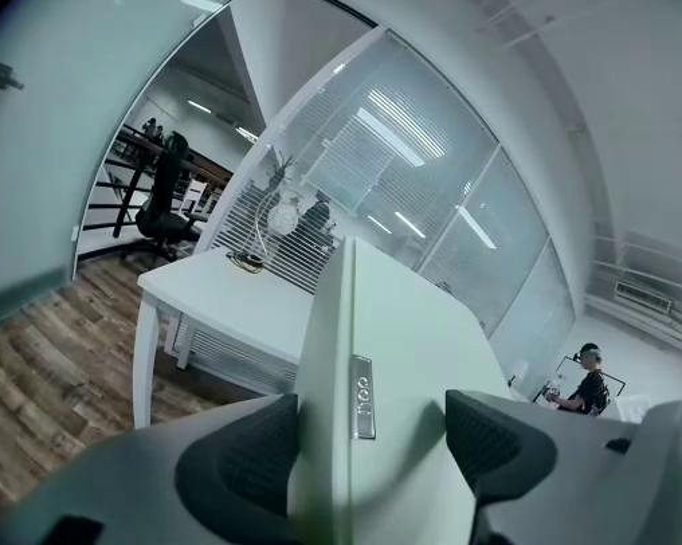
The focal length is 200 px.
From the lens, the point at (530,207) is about 1.24 meters away.
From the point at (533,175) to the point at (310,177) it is 1.74 meters.
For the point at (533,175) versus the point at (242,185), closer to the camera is the point at (242,185).
